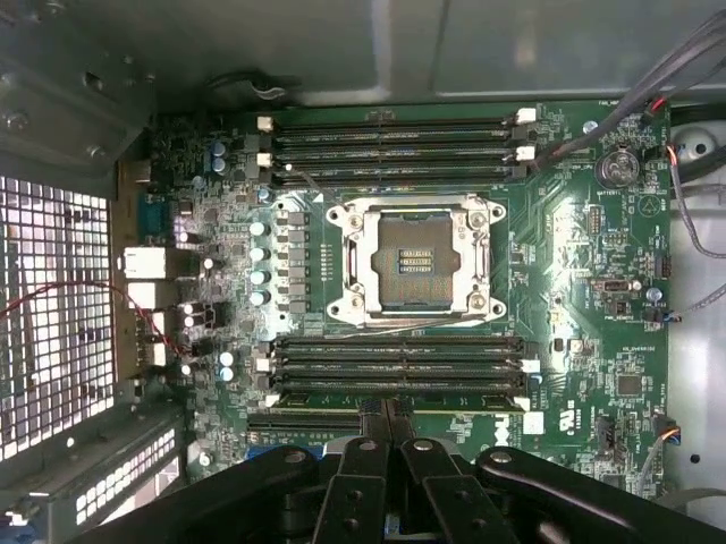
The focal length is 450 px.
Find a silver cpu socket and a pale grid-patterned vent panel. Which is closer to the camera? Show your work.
Silver cpu socket: pixel (414, 258), depth ≈ 26.0 cm
Pale grid-patterned vent panel: pixel (51, 306), depth ≈ 19.9 cm
Comparison: 19.9 < 26.0
Answer: pale grid-patterned vent panel
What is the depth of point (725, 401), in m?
0.251
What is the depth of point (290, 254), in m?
0.262
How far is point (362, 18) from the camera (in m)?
0.177
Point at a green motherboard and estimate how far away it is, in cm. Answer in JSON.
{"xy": [567, 283], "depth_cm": 25.6}
